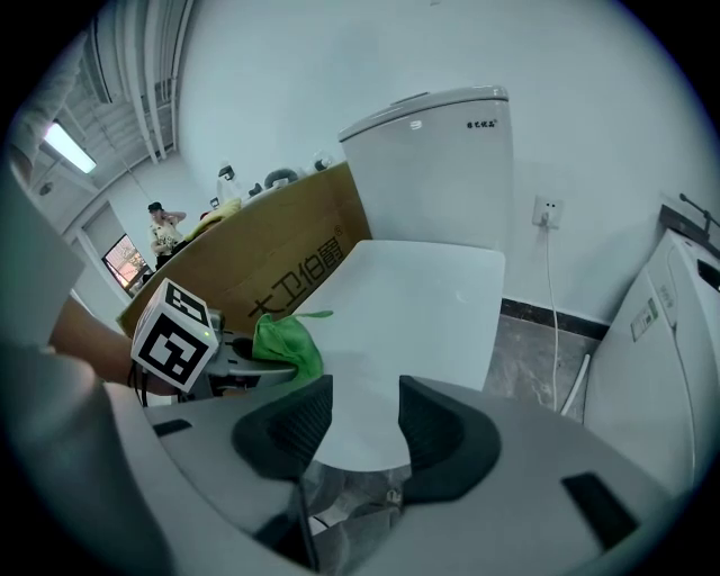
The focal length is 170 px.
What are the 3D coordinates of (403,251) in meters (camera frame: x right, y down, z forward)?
(0.093, -0.090, 0.374)

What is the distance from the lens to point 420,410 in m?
0.07

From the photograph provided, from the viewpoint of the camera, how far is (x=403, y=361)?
224 mm

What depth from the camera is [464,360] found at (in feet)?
0.63

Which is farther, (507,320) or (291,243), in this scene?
(507,320)

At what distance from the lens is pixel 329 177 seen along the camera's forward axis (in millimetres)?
455

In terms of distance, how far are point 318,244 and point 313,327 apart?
0.28 meters

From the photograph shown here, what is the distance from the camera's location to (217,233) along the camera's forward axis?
286 millimetres

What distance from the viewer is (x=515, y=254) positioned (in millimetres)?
445

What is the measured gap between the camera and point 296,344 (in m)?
0.21

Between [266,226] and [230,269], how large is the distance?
5.19 inches

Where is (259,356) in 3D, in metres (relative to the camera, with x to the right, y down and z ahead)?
(-0.134, 0.085, 0.193)

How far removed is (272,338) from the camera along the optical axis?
18.9 cm

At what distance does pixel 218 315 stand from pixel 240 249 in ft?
0.75

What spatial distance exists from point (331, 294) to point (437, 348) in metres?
0.24

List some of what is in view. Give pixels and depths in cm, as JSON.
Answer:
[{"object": "cloth", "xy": [286, 344], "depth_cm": 19.8}, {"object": "lid", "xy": [416, 304], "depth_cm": 27.7}]

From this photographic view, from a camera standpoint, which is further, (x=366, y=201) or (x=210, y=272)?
(x=366, y=201)
